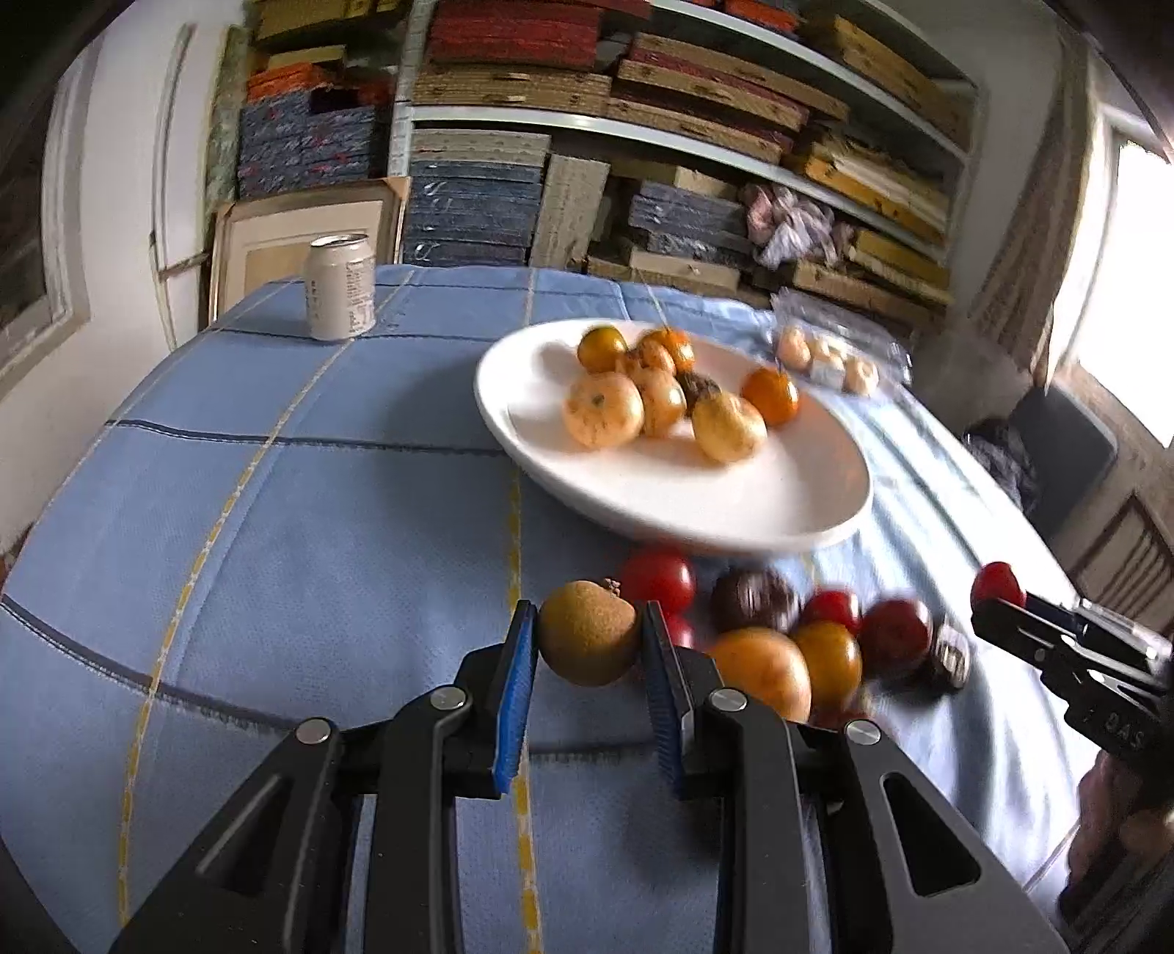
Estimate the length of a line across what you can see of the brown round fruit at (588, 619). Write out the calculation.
Real size ≈ 2.8 cm
Endpoints: (585, 686), (590, 582)
Size in pixels = √((590 - 585)² + (686 - 582)²) = 104 px
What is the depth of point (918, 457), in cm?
37.0
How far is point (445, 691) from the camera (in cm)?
7.9
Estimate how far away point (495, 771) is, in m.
0.064
